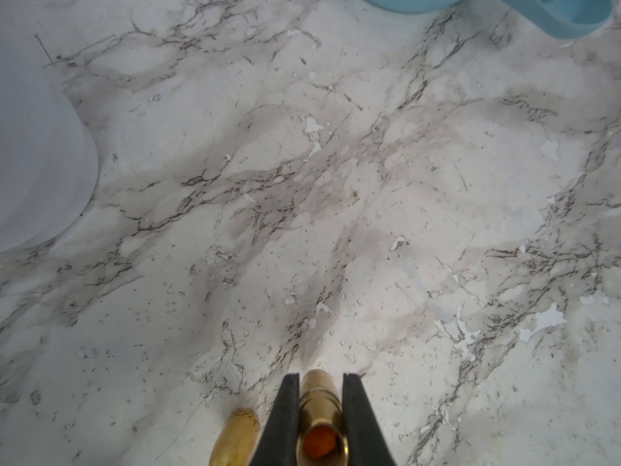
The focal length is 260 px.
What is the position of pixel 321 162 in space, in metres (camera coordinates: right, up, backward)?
(0.007, 0.043, -0.170)

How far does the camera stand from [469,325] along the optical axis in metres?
0.157

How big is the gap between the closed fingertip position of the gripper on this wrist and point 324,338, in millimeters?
59

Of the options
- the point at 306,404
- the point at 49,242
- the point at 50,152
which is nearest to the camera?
the point at 306,404

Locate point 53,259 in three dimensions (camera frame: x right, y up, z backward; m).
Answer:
(-0.151, -0.015, -0.156)

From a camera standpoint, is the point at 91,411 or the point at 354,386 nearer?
the point at 354,386

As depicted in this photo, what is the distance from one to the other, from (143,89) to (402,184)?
0.179 meters

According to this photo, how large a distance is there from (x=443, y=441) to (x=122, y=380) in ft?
0.608

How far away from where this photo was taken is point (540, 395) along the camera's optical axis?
0.498ft

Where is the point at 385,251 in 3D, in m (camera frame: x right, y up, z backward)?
(0.047, -0.011, -0.162)

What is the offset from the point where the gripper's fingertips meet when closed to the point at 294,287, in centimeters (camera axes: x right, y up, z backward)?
(-1.2, 2.1, -6.3)

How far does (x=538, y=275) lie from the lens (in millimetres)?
163

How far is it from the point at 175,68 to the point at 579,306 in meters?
0.299

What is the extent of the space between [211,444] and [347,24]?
263mm

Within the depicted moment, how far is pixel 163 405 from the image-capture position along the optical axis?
145 millimetres

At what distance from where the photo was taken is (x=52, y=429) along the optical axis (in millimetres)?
142

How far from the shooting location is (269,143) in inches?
6.73

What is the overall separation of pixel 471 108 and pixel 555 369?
0.540 ft

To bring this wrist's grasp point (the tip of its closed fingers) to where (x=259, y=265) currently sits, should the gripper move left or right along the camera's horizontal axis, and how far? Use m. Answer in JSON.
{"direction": "left", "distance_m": 0.033}

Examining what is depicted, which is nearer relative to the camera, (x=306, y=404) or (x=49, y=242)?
(x=306, y=404)

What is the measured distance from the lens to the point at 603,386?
0.154 meters

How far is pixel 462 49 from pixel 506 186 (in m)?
0.098

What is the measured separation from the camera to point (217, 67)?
178 millimetres

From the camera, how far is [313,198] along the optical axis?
0.544 feet

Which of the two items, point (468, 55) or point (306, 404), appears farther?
point (468, 55)

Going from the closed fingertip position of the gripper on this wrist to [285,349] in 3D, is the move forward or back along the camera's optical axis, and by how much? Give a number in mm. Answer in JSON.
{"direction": "forward", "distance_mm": 57}

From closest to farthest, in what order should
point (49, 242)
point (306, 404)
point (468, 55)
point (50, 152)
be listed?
1. point (306, 404)
2. point (50, 152)
3. point (49, 242)
4. point (468, 55)
